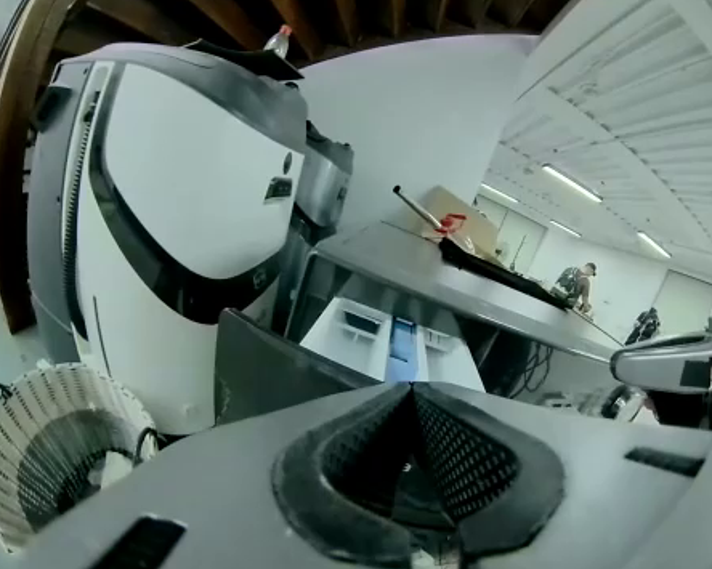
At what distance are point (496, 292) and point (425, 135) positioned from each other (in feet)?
4.637

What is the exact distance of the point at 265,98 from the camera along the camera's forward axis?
1.247 ft

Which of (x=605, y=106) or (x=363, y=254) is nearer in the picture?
(x=363, y=254)

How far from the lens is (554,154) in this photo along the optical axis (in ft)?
7.873

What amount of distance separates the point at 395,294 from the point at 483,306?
101 mm

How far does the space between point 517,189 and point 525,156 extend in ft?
3.981

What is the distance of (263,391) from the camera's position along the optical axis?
0.136 meters

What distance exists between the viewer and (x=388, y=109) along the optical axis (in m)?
1.306

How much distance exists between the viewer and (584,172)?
7.666 feet

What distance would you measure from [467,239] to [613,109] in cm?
221.7

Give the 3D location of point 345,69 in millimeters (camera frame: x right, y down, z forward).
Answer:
(-132, -1360, 1234)

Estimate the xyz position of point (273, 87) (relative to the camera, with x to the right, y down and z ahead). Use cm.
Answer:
(-18.3, -38.3, 39.7)

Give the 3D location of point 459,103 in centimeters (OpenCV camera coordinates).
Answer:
(62.4, -118.2, 122.0)

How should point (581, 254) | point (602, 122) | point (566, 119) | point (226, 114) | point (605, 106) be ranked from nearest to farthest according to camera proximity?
point (226, 114) < point (605, 106) < point (602, 122) < point (566, 119) < point (581, 254)

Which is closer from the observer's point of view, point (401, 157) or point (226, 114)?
point (226, 114)

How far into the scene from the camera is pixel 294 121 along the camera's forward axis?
1.641ft

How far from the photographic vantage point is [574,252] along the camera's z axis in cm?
440.6

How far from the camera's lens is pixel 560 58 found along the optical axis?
0.900m

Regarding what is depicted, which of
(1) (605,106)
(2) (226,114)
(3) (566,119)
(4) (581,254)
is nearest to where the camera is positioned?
(2) (226,114)

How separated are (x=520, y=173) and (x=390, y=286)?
15.789ft

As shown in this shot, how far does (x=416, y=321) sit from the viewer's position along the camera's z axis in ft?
0.763

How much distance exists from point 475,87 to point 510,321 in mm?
1732

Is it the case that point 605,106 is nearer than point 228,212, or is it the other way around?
point 228,212
